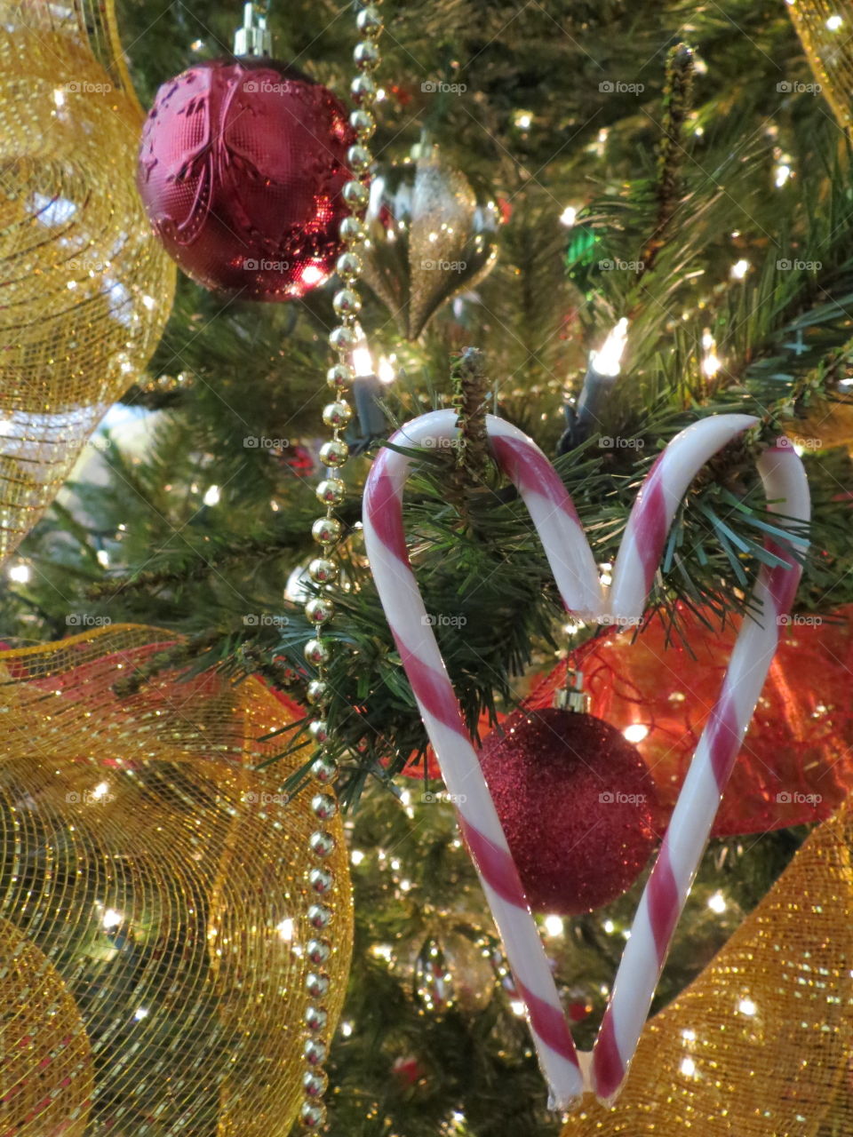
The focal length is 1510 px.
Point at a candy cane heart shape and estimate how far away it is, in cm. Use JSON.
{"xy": [603, 609], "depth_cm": 30.6}
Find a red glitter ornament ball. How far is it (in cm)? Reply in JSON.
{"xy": [246, 177], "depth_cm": 35.8}
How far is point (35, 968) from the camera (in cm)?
32.5
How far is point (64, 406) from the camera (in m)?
0.40
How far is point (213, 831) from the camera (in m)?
0.36
